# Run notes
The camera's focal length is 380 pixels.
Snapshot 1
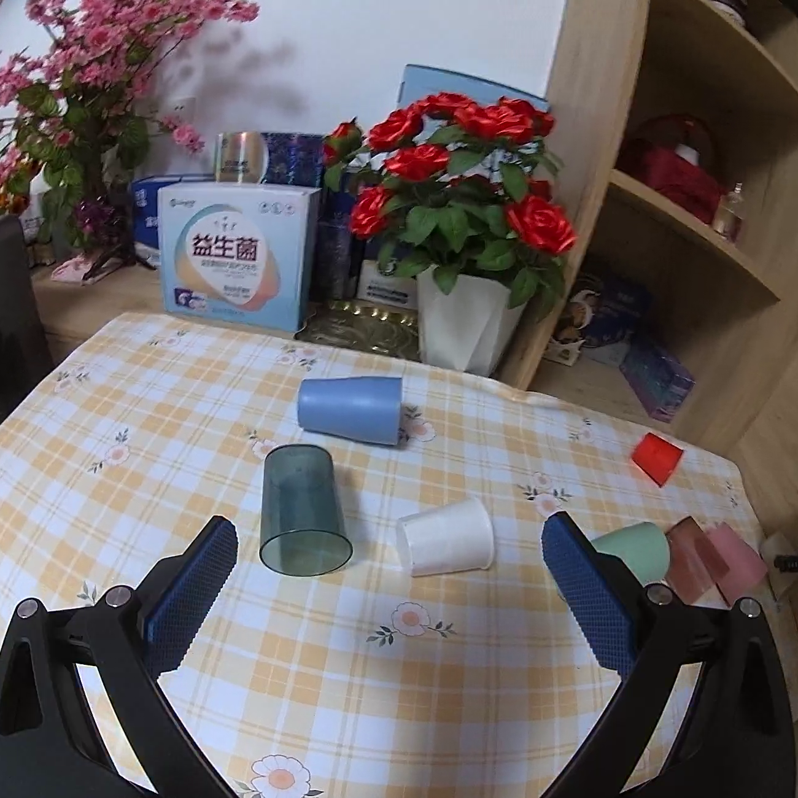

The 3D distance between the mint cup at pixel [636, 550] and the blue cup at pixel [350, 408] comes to thirty-one centimetres.
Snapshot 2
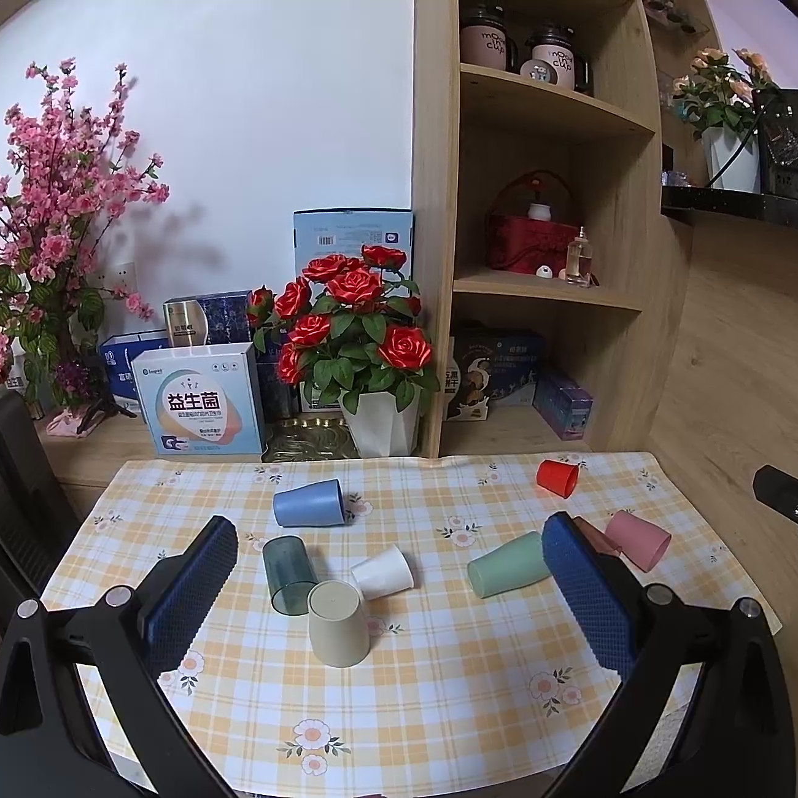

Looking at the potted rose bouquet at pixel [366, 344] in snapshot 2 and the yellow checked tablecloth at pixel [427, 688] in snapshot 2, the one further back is the potted rose bouquet.
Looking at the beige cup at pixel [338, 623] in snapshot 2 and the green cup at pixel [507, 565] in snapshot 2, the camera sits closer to the beige cup.
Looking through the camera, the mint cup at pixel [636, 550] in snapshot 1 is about twenty-eight centimetres away.
